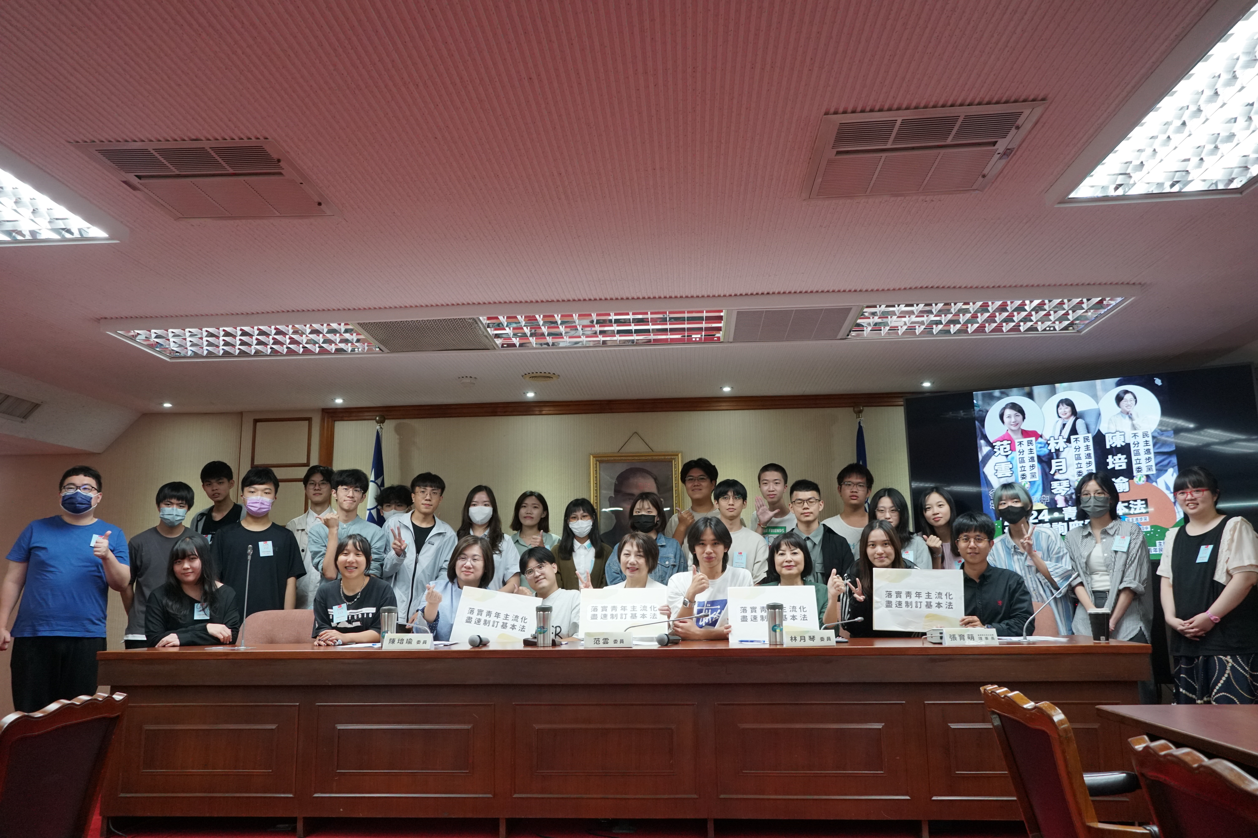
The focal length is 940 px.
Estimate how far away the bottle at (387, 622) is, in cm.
444.9
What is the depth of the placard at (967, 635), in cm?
411.9
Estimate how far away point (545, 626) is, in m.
4.24
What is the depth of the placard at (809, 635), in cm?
415.7
